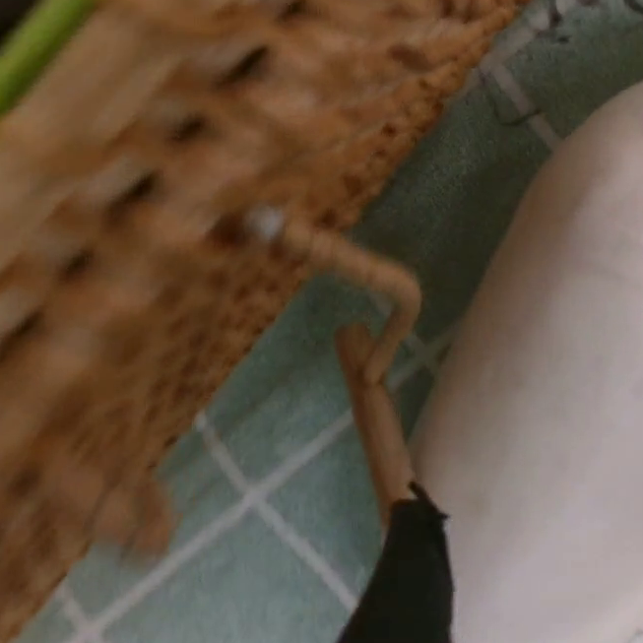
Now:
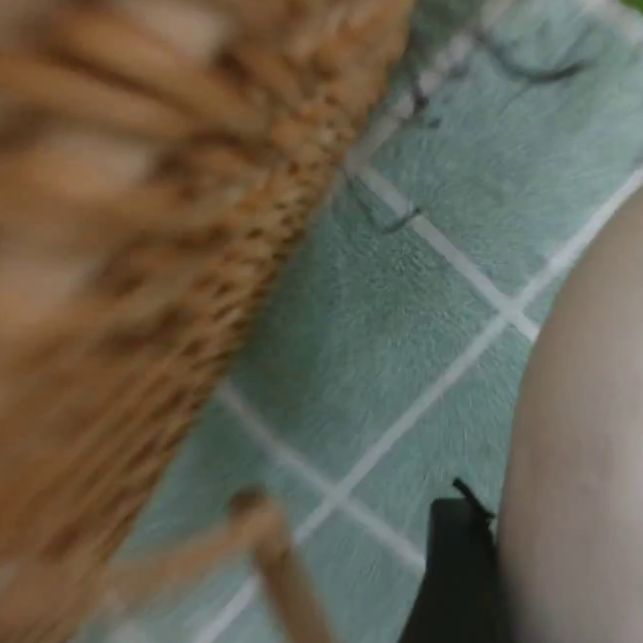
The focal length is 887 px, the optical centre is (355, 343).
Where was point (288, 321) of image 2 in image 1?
[411, 191]
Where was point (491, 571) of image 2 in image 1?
on the gripper
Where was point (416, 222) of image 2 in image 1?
[534, 120]
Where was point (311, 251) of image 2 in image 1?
[441, 134]
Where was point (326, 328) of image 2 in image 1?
[442, 202]
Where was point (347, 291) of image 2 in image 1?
[465, 173]
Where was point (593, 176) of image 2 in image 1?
out of view
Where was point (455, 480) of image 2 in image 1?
hidden
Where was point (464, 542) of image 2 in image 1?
on the gripper
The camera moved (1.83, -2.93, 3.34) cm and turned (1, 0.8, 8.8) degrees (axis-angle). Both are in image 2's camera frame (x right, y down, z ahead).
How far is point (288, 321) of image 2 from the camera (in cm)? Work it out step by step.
Same point in image 1: (411, 191)
Lens distortion: small
With the camera's turn undone = (411, 191) rotated by (-1, -0.8, -8.8) degrees = (376, 201)
Parallax in y = 201 − 321 = -120 px
Pixels from centre = 201 − 343 = -142 px
Depth = (focal length × move down − pixels from centre × move ahead) ÷ parallax = (887 × (-2.93) − (-142) × 3.34) ÷ (-120) = (-2598.91 − (-474.28)) ÷ (-120) = -2124.63 ÷ (-120) = 17.7 cm
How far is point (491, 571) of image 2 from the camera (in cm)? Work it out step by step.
Same point in image 1: it moves with the camera, so can't triangulate
Depth by eye ≈ 9.4 cm
